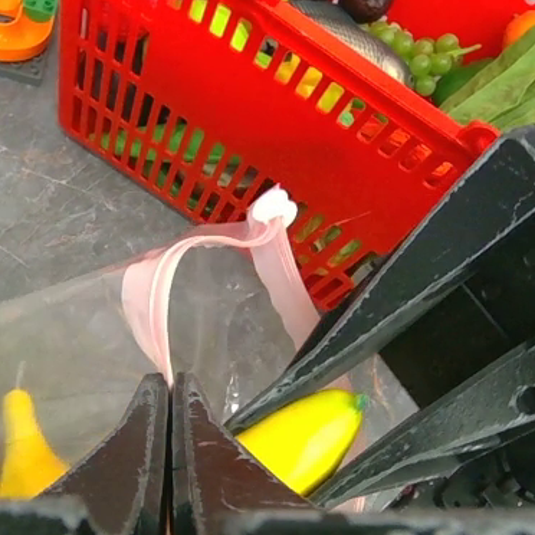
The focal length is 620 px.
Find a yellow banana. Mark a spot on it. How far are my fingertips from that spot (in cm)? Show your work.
Where the fingertips would meet: at (171, 389), depth ≈ 14.9 cm
Yellow banana: at (298, 442), depth ≈ 18.0 cm
Forward = object depth - fingertip depth = 18.0 - 14.9 = 3.1 cm
Right of the fingertips ≈ 3.6 cm
Down from the fingertips ≈ 1.9 cm
Distance = sqrt(forward^2 + right^2 + down^2) = sqrt(3.1^2 + 3.6^2 + 1.9^2) = 5.1 cm
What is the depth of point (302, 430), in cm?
18.2
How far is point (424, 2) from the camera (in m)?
0.568
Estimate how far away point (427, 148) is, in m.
0.355
